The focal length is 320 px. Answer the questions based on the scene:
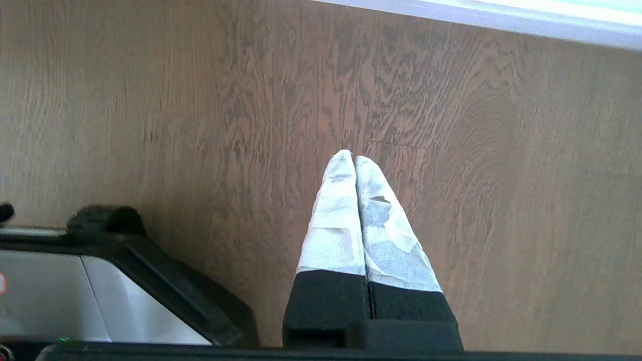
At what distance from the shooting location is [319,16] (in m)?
0.548

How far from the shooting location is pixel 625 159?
2.005 feet

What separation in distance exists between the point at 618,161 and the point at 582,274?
0.231 m

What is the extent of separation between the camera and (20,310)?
13.44 inches

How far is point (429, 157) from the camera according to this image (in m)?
0.592

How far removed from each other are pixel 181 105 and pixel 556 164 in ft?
2.290

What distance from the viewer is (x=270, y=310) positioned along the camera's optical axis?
2.039 ft

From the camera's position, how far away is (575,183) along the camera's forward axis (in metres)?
0.613

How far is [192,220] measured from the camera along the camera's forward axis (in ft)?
1.939

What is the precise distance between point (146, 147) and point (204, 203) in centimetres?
14.0

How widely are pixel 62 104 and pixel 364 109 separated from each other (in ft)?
1.730

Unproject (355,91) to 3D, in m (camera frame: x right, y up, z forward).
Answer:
(0.058, 0.159, 0.568)

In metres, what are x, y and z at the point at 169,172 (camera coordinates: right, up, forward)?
(-0.274, 0.017, 0.578)

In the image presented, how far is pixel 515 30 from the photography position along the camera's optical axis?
56.0cm

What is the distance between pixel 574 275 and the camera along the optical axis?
64.2 cm

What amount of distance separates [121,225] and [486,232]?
0.640 meters

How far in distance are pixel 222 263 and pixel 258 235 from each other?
0.285ft

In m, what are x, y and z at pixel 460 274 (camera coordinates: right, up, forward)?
(0.270, -0.181, 0.629)
